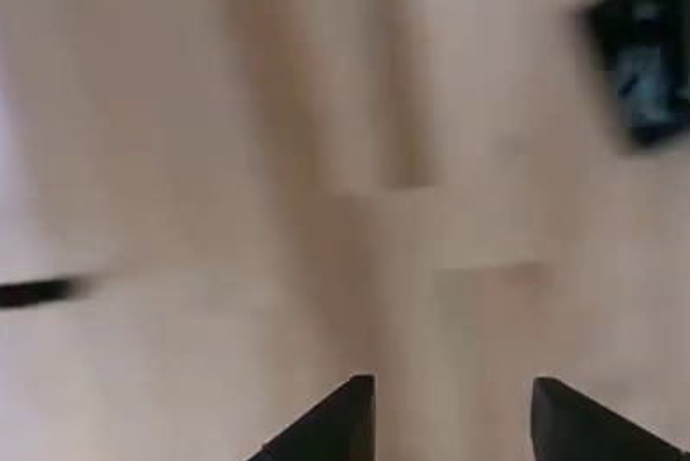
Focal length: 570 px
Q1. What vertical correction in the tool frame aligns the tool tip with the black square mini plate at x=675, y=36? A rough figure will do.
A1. up by 3 inches

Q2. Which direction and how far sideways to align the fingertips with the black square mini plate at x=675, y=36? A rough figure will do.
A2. right by 4 inches

